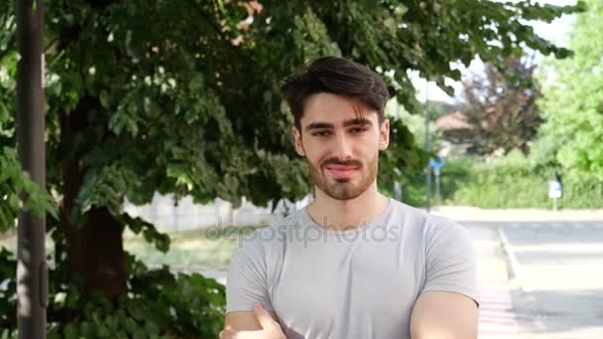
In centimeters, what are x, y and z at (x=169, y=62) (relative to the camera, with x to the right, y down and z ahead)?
(-89, -72, 601)

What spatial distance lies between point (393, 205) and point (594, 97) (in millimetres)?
38905

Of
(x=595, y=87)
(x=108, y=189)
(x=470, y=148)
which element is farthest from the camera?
(x=470, y=148)

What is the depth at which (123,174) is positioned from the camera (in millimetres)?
5391

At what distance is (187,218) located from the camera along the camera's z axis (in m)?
32.6

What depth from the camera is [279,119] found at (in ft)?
19.8

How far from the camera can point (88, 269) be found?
6.57m

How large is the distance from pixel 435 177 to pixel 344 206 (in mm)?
49849

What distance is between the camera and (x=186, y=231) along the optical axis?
31.7m

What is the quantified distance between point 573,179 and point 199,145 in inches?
1814

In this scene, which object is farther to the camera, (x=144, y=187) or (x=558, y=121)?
(x=558, y=121)

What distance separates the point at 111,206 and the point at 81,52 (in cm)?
123

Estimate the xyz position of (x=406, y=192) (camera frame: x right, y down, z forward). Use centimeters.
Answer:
(596, 130, 5078)

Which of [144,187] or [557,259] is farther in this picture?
[557,259]

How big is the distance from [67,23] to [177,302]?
88.8 inches

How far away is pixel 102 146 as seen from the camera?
586 cm

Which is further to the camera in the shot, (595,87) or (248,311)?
(595,87)

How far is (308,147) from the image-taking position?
2.30m

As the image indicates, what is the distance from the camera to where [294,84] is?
2.34 metres

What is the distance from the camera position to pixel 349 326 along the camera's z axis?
219 centimetres

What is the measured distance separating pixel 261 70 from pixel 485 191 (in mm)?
47045

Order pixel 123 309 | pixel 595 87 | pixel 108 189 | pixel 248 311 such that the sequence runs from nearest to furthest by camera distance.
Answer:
pixel 248 311
pixel 108 189
pixel 123 309
pixel 595 87

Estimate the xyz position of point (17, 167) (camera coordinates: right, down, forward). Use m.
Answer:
(-1.35, -0.01, 4.25)
